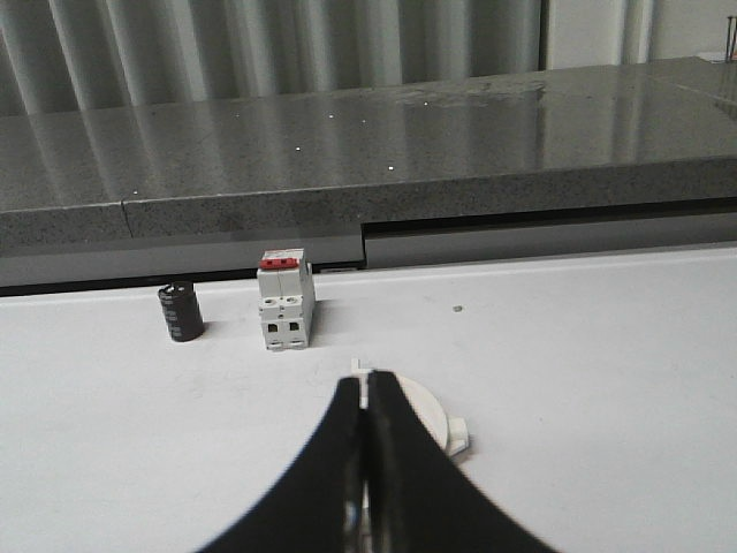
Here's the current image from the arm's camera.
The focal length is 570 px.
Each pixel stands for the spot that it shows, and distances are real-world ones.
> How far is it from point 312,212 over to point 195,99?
69 cm
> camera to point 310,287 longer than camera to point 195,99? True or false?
false
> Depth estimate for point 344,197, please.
54 cm
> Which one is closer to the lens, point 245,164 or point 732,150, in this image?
point 732,150
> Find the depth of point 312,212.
55 cm
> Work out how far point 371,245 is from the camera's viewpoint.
58 cm
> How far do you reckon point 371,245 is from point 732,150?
35 cm
